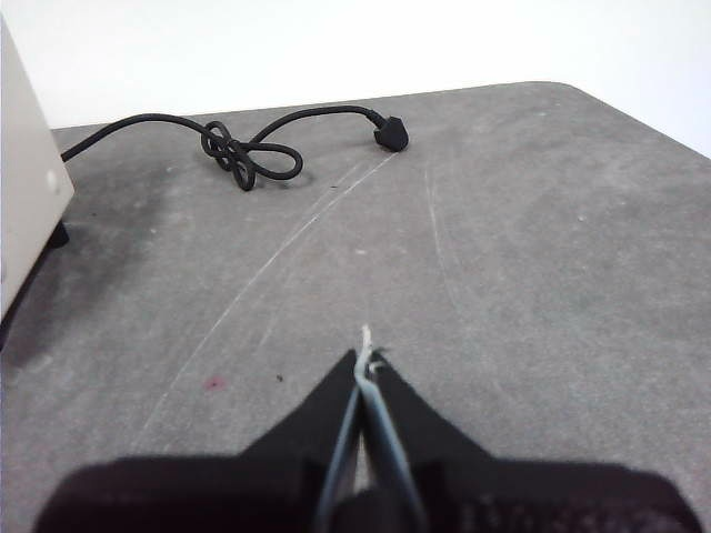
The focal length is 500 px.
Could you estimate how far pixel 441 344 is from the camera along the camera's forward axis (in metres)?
0.296

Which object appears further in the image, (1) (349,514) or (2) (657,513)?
(1) (349,514)

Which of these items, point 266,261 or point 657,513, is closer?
point 657,513

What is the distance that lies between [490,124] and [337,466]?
57.5 centimetres

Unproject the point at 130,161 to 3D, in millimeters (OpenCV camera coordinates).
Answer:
(-258, -114, 556)

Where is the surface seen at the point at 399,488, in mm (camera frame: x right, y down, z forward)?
(6, 36, 81)

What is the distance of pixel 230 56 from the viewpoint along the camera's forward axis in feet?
2.178

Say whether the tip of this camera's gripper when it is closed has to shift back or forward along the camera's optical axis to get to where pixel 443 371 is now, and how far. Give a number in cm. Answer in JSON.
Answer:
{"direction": "forward", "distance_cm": 14.5}

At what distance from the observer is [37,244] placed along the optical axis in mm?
351

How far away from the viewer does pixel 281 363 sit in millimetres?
289

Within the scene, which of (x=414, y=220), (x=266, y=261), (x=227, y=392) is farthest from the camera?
(x=414, y=220)

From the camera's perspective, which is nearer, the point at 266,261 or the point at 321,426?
the point at 321,426

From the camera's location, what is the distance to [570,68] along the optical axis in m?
0.728

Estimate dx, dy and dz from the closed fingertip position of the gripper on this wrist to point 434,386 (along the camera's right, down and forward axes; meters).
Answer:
(0.038, 0.040, 0.136)

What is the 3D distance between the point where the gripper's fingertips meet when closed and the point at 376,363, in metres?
0.019

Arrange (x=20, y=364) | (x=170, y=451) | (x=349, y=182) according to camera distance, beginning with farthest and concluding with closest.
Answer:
(x=349, y=182) > (x=20, y=364) > (x=170, y=451)

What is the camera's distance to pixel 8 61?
33.1 cm

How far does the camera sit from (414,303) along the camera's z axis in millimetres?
328

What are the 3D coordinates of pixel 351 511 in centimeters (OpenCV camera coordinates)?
(-0.4, 7.5, 15.4)

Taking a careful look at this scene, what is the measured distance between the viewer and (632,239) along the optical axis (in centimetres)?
37.8

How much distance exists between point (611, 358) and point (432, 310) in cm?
10.5

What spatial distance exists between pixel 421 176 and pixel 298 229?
0.147 m

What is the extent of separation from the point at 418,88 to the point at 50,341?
574mm

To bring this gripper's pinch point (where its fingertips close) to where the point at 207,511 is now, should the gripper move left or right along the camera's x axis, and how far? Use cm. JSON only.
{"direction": "left", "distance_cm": 1.6}

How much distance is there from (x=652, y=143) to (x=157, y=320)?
1.668 ft

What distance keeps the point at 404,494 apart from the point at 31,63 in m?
0.765

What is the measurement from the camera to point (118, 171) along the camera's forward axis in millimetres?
533
